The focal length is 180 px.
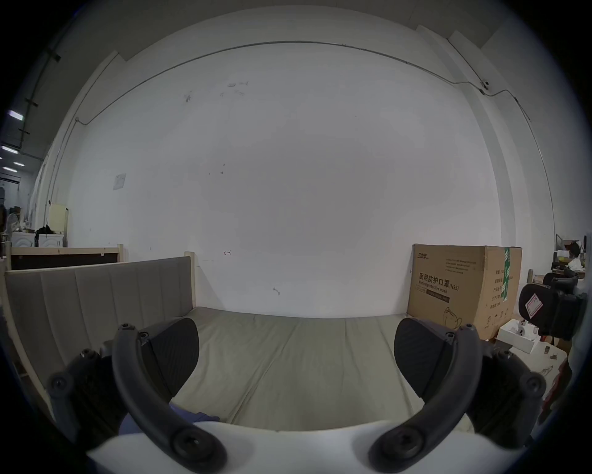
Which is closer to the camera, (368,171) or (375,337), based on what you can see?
(375,337)

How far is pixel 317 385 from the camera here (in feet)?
1.438

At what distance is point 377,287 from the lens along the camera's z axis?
3.424ft

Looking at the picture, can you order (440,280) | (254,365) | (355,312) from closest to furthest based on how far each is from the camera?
(254,365) → (440,280) → (355,312)

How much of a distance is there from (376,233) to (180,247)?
1345 millimetres

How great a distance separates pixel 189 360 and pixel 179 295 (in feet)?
3.497

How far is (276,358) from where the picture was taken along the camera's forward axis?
59.5 centimetres

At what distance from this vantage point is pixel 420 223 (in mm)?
1045

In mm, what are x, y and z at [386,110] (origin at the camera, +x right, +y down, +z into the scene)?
(731, -1030, 1058)

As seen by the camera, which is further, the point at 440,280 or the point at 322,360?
the point at 440,280

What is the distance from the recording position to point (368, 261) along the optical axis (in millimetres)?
1050

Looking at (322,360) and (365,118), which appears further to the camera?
(365,118)

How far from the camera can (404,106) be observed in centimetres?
104.9

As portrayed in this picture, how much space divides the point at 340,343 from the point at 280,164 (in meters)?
1.083

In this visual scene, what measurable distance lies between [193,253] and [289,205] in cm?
72.9

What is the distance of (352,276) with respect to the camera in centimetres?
105.0

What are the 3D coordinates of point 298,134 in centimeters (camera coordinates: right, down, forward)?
(1.1, -71.0, 107.8)

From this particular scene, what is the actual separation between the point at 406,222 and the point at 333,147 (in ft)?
2.342

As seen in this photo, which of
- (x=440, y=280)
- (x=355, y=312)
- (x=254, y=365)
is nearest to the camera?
(x=254, y=365)

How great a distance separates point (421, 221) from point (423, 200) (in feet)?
0.533

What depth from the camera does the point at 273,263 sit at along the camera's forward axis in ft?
3.487

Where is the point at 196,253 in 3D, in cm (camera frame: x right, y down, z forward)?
(-68.3, 10.8, 107.6)

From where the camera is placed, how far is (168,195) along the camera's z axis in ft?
3.581
